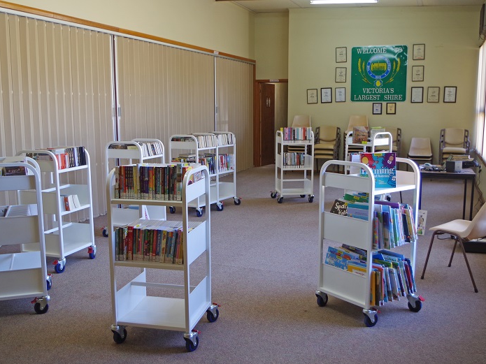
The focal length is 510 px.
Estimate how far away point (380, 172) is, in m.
4.05
